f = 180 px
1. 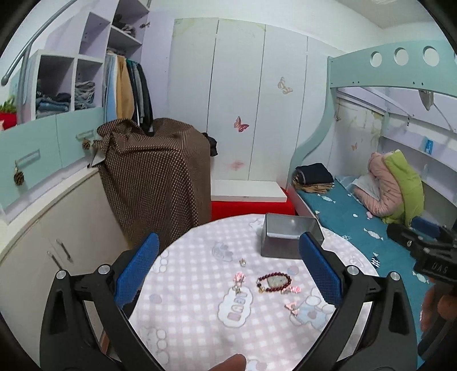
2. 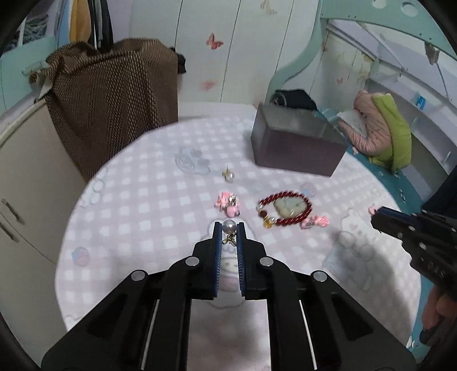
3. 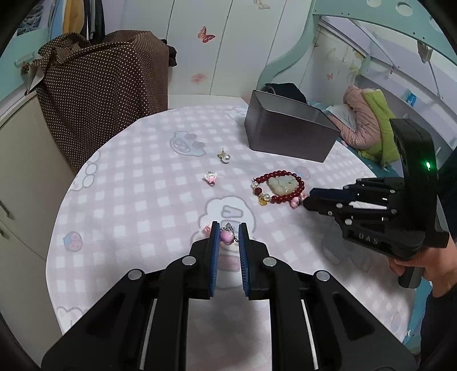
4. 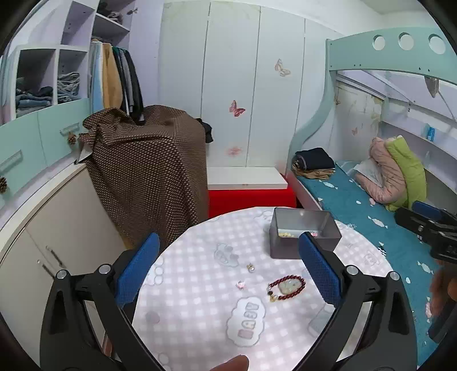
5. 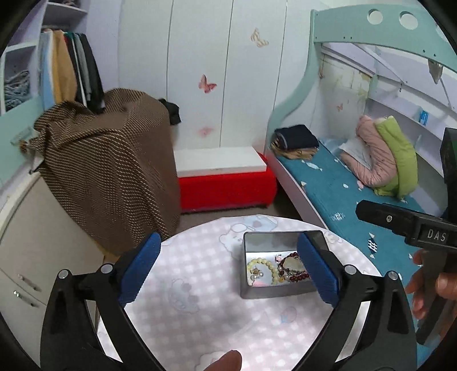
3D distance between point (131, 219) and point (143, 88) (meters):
0.9
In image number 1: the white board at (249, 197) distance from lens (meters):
1.3
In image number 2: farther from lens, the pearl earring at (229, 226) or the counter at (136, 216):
counter
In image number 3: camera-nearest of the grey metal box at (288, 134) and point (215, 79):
grey metal box at (288, 134)
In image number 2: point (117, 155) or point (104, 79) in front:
point (117, 155)
